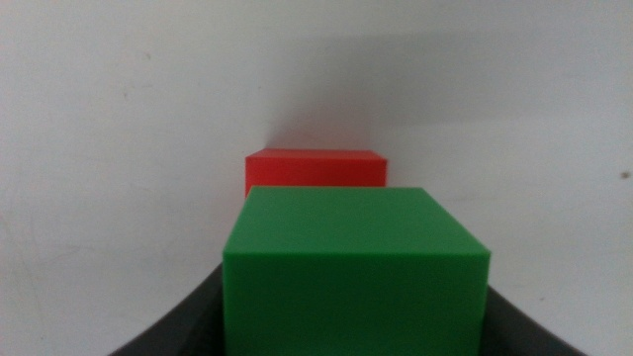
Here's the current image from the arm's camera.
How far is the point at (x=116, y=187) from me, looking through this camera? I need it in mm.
About 212 mm

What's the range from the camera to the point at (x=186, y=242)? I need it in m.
About 0.217 m

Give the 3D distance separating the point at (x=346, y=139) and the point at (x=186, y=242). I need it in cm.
About 9.2 cm

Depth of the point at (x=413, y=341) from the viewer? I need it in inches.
About 4.0 in

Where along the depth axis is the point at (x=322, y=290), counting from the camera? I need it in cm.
About 10.0 cm

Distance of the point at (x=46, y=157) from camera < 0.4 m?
Yes

